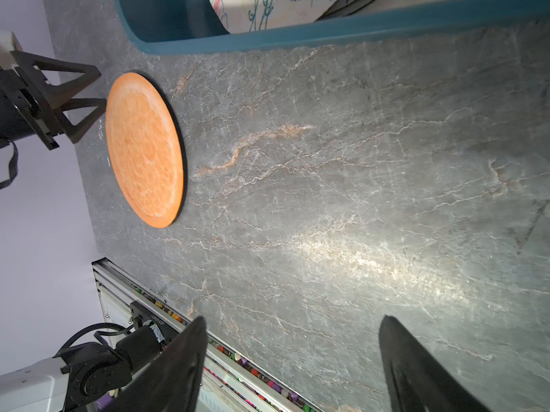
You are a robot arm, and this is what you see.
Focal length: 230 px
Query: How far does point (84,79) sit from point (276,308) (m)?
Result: 0.361 m
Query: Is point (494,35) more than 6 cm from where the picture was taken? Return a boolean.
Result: true
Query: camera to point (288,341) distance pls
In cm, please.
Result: 27.4 cm
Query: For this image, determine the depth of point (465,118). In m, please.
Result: 0.134 m
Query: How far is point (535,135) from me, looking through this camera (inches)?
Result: 4.6 in
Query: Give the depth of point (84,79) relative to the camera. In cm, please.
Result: 31.0 cm
